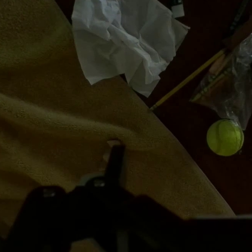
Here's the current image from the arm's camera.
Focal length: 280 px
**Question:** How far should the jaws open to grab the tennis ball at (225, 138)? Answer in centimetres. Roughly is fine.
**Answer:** approximately 6 cm

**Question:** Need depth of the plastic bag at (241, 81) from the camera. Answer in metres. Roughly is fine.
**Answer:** approximately 0.43 m

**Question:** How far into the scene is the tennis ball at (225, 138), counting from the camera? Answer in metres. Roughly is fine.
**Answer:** approximately 0.47 m

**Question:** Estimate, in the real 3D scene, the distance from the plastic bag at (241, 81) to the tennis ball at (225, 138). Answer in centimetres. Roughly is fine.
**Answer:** approximately 10 cm

